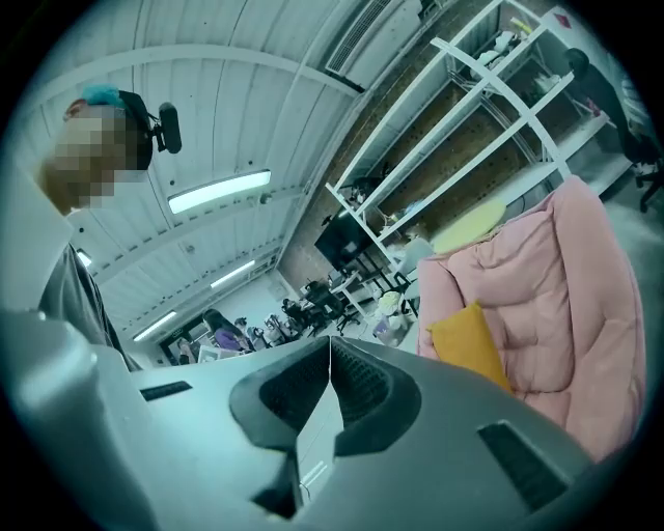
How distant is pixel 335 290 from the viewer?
9.651ft

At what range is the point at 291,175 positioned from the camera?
262.5cm

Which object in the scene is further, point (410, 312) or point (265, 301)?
point (265, 301)

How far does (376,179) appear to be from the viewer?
1.805m

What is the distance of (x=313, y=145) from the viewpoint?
2286 millimetres

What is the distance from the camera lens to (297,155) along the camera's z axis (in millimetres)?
2258

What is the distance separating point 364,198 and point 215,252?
3124mm

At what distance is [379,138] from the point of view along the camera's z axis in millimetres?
1379

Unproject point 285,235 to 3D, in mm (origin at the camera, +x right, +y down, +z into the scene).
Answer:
(-1379, -815, 4557)

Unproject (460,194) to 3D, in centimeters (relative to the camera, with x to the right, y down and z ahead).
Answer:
(156.1, -83.7, 150.6)

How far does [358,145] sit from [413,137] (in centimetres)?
82.3

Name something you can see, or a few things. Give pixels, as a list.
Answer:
- seat (565,302)
- pillow (472,348)

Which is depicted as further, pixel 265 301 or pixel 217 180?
pixel 265 301

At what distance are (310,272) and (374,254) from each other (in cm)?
226.9

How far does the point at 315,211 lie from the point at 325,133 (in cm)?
151.9

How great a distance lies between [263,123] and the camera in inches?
54.56

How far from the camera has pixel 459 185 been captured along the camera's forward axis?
1.463 metres
